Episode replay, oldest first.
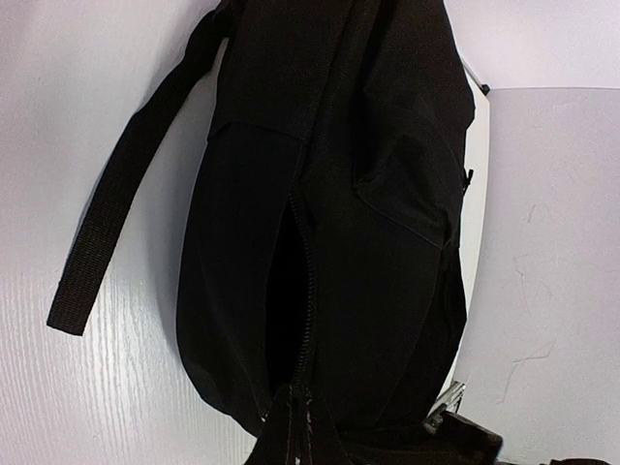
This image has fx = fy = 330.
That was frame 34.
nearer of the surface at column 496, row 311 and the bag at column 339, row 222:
bag at column 339, row 222
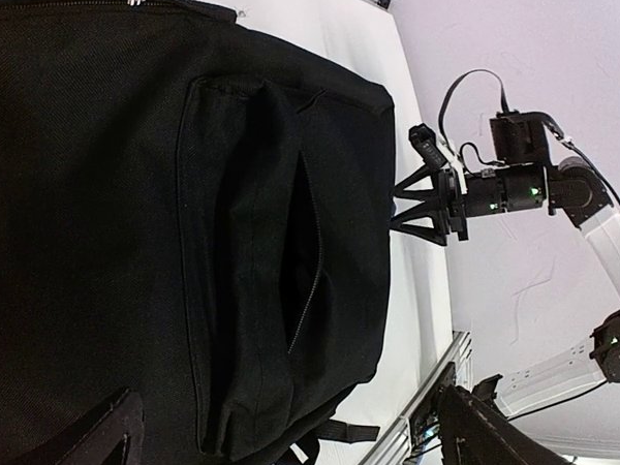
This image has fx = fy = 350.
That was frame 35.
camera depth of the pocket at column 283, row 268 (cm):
20.4
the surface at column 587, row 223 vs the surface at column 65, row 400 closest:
surface at column 65, row 400
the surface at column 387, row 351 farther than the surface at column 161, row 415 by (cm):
35.1
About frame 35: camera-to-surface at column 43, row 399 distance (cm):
11.2
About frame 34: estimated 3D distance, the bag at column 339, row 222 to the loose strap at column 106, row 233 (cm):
14.0
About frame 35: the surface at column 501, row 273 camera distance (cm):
64.6
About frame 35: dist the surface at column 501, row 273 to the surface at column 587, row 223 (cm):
34.2
